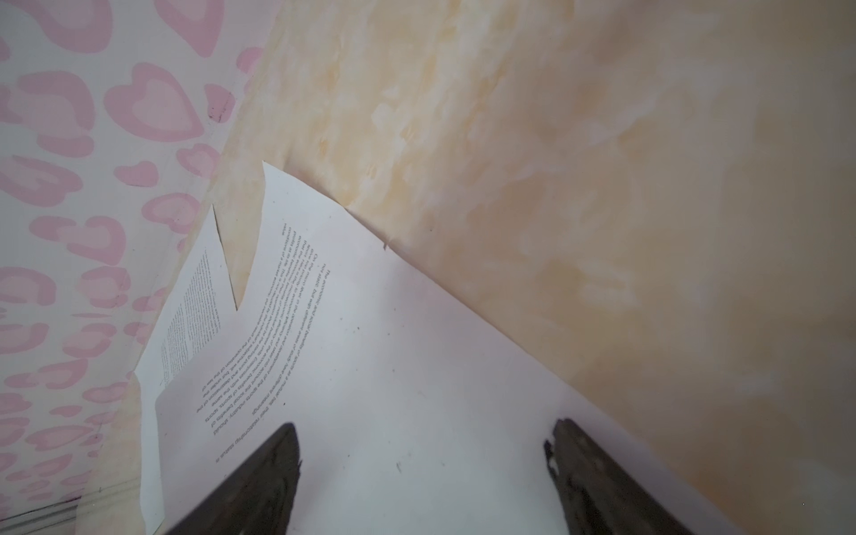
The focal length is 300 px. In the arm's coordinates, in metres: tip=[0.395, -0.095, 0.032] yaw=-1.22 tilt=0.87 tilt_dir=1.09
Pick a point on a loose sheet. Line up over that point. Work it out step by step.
Loose sheet: at (394, 362)
Spot straight below the gripper: (469, 414)
Error right in the picture ≈ -0.040 m
Error up in the picture ≈ 0.016 m
Picture right, in the arm's axes = (cos(yaw), sin(yaw)) = (cos(-1.22), sin(-1.22)) = (0.344, -0.939)
Picture up, in the arm's axes = (-sin(yaw), cos(yaw)) = (0.939, 0.344)
Move = error right × picture right + error up × picture up = -0.040 × (0.344, -0.939) + 0.016 × (0.939, 0.344) = (0.001, 0.043) m
Goal = tip + move = (0.395, -0.095) + (0.001, 0.043) = (0.396, -0.052) m
Distance to move = √(0.001² + 0.043²) = 0.043 m
Lined up already (within 0.02 m)? 0.043 ≥ 0.02, so no
